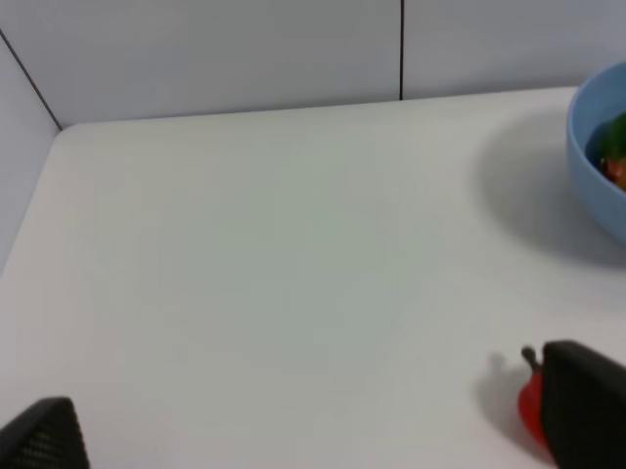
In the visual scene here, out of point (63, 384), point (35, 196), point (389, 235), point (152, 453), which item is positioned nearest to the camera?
point (152, 453)

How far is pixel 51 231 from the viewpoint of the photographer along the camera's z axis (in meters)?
0.588

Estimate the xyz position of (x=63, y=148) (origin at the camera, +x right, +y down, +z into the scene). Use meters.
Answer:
(-0.282, -0.100, 0.662)

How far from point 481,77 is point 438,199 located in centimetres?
16.6

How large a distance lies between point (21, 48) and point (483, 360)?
535 mm

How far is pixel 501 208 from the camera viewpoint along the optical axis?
1.870 feet

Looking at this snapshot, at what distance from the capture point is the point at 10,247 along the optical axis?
58.0cm

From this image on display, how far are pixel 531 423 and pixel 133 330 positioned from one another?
1.064ft

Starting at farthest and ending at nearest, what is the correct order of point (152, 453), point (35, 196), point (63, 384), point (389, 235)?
point (35, 196)
point (389, 235)
point (63, 384)
point (152, 453)

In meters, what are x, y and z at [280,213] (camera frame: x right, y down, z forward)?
(-0.038, -0.024, 0.584)

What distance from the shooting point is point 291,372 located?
47.8 cm

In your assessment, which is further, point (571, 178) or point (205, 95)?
point (205, 95)

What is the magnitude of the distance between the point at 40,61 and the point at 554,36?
527 mm

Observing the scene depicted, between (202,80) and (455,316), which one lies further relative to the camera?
(202,80)

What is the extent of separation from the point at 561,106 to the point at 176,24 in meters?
0.413

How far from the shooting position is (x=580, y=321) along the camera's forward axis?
0.490m

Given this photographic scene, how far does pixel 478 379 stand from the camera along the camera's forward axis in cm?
46.4

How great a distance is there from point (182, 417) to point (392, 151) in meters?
0.337

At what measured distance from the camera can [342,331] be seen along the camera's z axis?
49.8 centimetres

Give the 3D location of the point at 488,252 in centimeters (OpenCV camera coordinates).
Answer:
(15.4, 1.3, 53.9)

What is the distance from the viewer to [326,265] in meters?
0.542

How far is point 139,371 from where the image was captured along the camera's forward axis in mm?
487

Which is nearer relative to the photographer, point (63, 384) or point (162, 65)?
point (63, 384)
